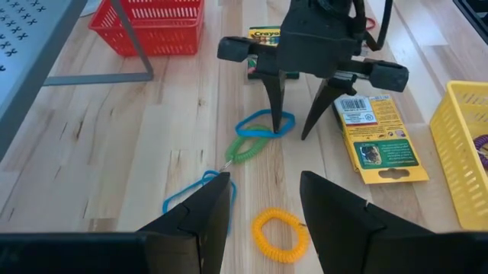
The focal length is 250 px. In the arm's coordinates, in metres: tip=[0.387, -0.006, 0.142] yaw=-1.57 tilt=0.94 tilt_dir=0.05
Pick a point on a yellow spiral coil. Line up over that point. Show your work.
Yellow spiral coil: pixel (285, 256)
Going straight down, the gripper lands at: (267, 247)
Offset right in the picture ≈ 0.016 m
Offset up in the picture ≈ -0.008 m
Picture right, in the arm's axes = (cos(yaw), sin(yaw)) = (cos(-1.57), sin(-1.57)) = (0.001, -1.000)
Picture up, in the arm's axes = (-sin(yaw), cos(yaw)) = (1.000, 0.001)
Move = offset right * picture right + offset up * picture up = 0.016 * (0.001, -1.000) + (-0.008) * (1.000, 0.001) = (-0.008, -0.016) m
New position = tip + move = (0.387, -0.006) + (-0.008, -0.016) = (0.379, -0.022) m
Distance to move = sqrt((-0.008)^2 + (-0.016)^2) = 0.018 m
Lined up to begin with (within 0.02 m)? 0.018 < 0.02, so yes
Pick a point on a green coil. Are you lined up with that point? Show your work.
Green coil: pixel (238, 157)
Going straight down, the gripper lands at: (267, 247)
Offset right in the picture ≈ -0.029 m
Offset up in the picture ≈ 0.096 m
Picture right, in the arm's axes = (cos(yaw), sin(yaw)) = (cos(-1.57), sin(-1.57)) = (0.001, -1.000)
Picture up, in the arm's axes = (-sin(yaw), cos(yaw)) = (1.000, 0.001)
Move = offset right * picture right + offset up * picture up = -0.029 * (0.001, -1.000) + 0.096 * (1.000, 0.001) = (0.096, 0.029) m
New position = tip + move = (0.387, -0.006) + (0.096, 0.029) = (0.483, 0.023) m
Distance to move = sqrt(0.096^2 + 0.029^2) = 0.100 m
Lined up (within 0.02 m)? 0.100 >= 0.02, so no
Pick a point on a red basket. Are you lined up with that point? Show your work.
Red basket: pixel (175, 31)
Going straight down, the gripper lands at: (267, 247)
Offset right in the picture ≈ -0.110 m
Offset up in the picture ≈ 0.261 m
Picture right, in the arm's axes = (cos(yaw), sin(yaw)) = (cos(-1.57), sin(-1.57)) = (0.001, -1.000)
Picture up, in the arm's axes = (-sin(yaw), cos(yaw)) = (1.000, 0.001)
Move = offset right * picture right + offset up * picture up = -0.110 * (0.001, -1.000) + 0.261 * (1.000, 0.001) = (0.261, 0.110) m
New position = tip + move = (0.387, -0.006) + (0.261, 0.110) = (0.648, 0.104) m
Distance to move = sqrt(0.261^2 + 0.110^2) = 0.283 m
Lined up (within 0.02 m)? 0.283 >= 0.02, so no
